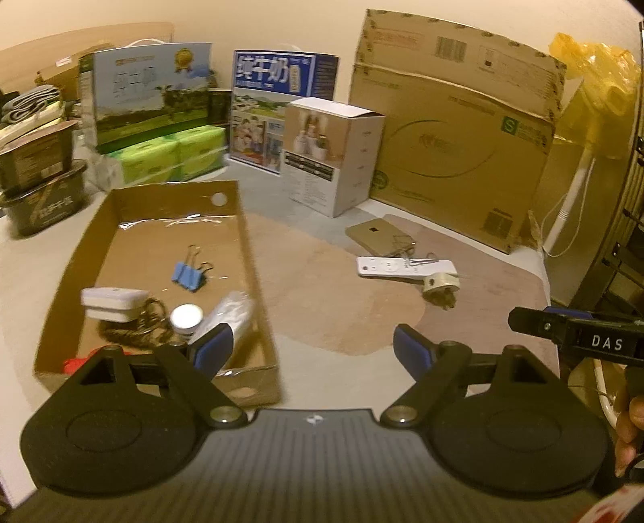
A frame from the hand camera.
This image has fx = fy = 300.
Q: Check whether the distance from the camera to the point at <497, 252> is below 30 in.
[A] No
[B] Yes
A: B
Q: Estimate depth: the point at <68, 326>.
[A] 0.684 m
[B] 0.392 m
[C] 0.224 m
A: C
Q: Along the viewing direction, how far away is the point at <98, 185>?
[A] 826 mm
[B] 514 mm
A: B
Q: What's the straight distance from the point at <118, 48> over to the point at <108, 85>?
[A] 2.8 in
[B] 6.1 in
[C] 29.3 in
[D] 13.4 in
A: A
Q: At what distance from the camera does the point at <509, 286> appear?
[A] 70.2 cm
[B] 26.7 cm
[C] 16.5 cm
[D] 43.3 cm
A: D
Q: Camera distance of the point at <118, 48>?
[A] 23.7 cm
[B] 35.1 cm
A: B
